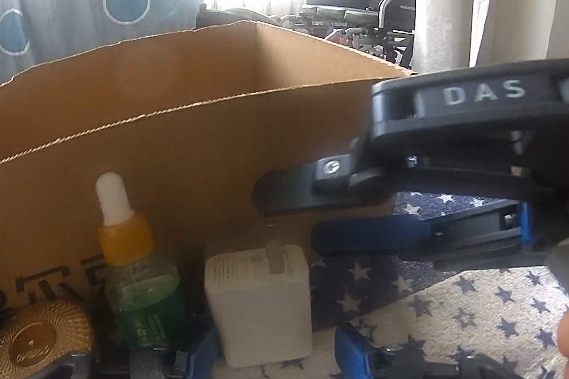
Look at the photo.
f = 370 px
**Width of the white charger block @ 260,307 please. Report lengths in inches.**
1.6 inches

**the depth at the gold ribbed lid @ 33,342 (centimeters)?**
13.1 centimeters

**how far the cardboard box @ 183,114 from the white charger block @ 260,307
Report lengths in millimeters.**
84 millimeters

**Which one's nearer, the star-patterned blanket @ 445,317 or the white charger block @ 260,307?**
the white charger block

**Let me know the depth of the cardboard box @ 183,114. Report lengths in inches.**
5.3 inches

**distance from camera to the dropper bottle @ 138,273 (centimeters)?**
13.8 centimeters

